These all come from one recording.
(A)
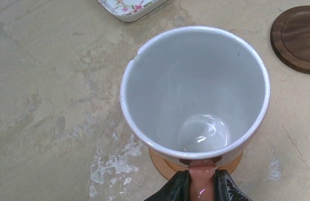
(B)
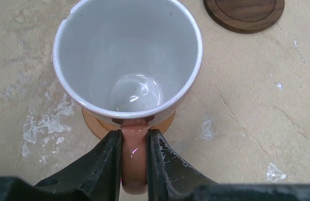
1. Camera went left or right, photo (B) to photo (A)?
left
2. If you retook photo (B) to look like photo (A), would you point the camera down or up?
up
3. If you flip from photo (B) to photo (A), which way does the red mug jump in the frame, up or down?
down
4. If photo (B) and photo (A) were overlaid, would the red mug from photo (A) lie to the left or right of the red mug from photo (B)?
right
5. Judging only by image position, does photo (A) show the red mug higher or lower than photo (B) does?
lower
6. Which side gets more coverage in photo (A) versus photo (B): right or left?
left
